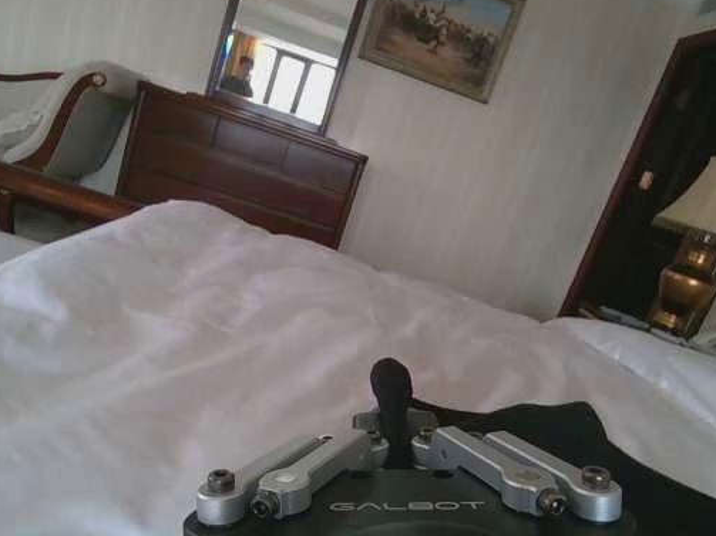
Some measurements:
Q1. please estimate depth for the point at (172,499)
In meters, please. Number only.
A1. 0.373

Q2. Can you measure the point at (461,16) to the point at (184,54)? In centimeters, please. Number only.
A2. 157.7

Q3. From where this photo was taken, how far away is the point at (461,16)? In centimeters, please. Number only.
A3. 324.1

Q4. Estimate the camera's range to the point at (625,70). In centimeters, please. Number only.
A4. 339.8

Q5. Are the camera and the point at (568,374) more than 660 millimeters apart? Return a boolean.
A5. True

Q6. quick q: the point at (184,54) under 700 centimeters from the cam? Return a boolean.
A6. True

